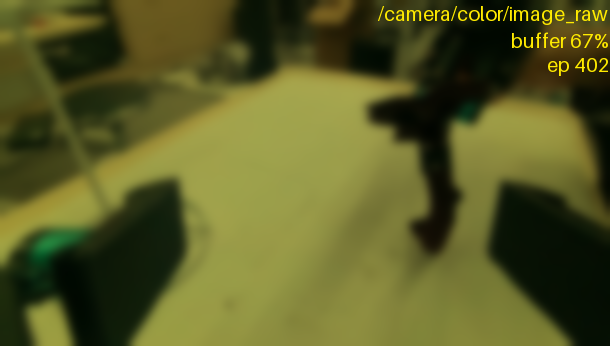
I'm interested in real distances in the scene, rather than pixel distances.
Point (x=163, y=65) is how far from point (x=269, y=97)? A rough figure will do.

267 cm

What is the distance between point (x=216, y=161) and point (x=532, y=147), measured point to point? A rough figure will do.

42 cm

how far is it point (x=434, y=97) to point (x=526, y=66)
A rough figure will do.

16 cm

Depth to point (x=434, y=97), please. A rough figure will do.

16 cm

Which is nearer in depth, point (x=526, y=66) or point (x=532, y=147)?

Point (x=526, y=66)

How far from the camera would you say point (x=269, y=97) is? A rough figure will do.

58 cm

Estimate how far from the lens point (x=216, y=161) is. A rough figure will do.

42 cm

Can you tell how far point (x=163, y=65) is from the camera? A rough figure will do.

283 cm

